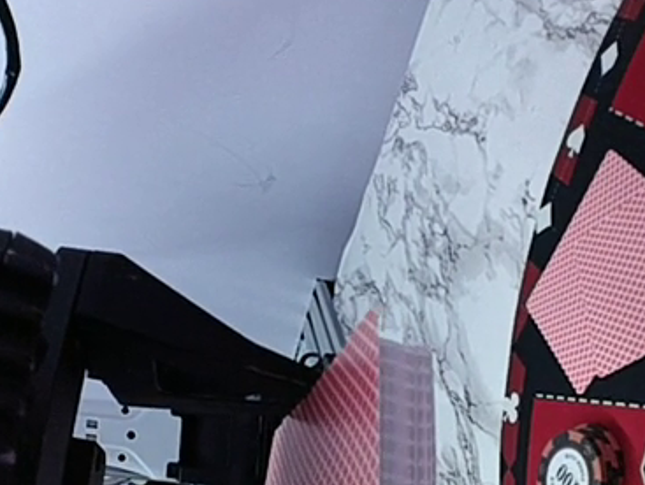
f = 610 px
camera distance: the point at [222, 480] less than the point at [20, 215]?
yes

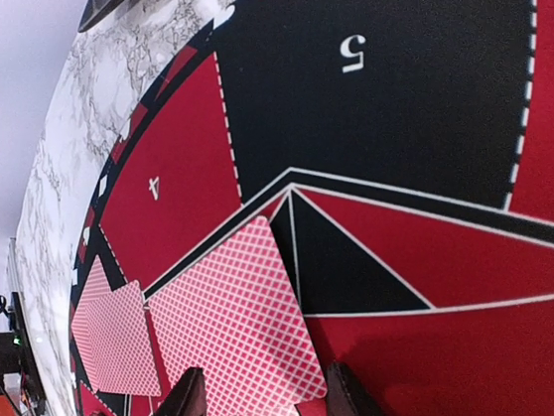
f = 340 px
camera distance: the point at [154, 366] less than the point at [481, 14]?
no

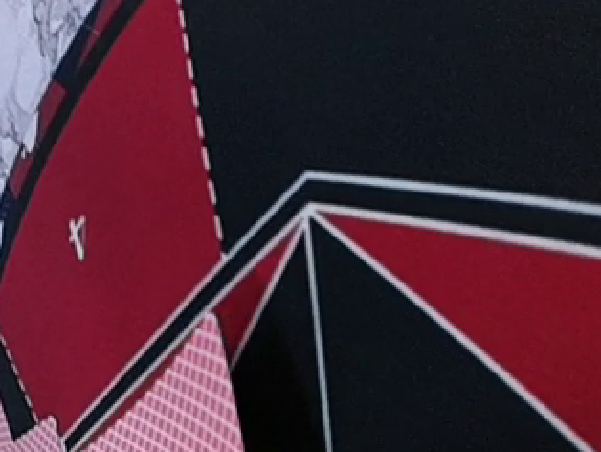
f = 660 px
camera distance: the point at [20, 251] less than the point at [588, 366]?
no

